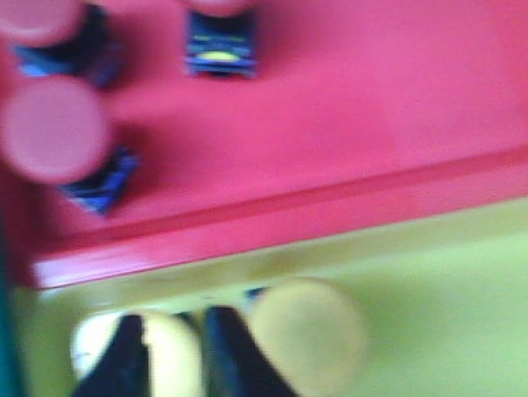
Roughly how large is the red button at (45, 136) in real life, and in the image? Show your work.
True size ≈ 3.8 cm
Endpoints: (3, 160), (103, 106)
Size in pixels = sqrt((103 - 3)^2 + (160 - 106)^2) = 114 px
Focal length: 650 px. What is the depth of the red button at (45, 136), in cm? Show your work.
Distance = focal length * true size / size in pixels = 650 * 3.8 / 114 = 21.7 cm
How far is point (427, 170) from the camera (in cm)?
27.7
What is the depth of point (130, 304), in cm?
28.1
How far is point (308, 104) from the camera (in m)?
0.295
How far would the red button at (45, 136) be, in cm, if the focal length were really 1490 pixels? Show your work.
Distance = focal length * true size / size in pixels = 1490 * 3.8 / 114 = 49.7 cm
